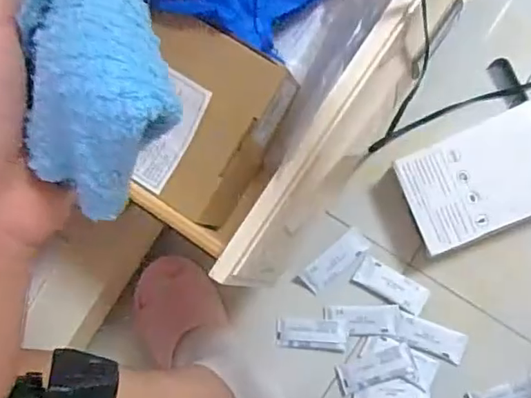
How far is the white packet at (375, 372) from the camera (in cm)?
64.8
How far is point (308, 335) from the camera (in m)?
0.66
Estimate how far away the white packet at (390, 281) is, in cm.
66.4
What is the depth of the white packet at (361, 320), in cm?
66.2
